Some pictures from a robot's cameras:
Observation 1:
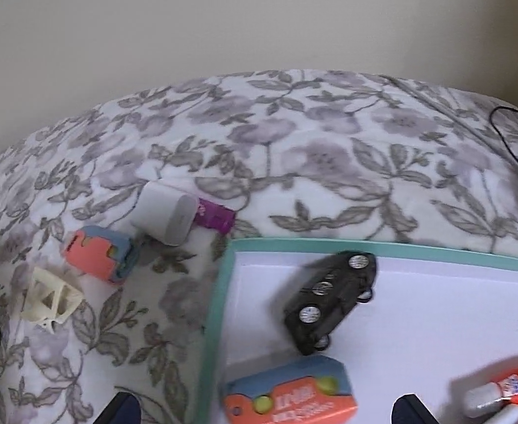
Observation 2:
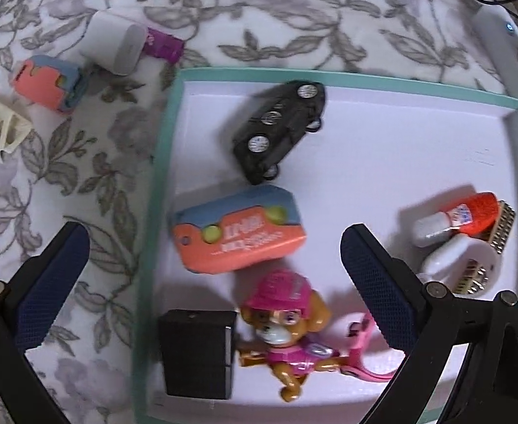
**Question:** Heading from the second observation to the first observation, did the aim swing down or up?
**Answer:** up

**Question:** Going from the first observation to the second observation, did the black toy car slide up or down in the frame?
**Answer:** up

